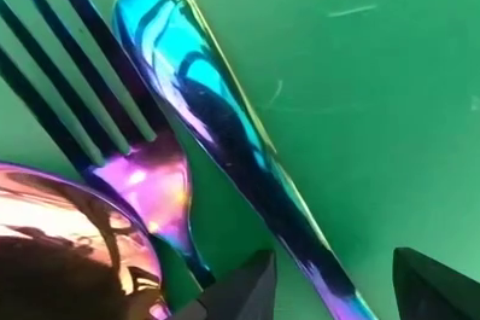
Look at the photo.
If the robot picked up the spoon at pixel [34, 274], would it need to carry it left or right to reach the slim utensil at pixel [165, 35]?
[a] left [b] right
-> b
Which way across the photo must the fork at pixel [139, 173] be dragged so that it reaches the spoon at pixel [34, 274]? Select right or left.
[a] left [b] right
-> a
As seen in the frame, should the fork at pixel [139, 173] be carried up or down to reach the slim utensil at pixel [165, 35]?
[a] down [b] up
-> b
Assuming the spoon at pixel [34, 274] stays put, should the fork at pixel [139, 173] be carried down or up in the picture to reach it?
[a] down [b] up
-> a
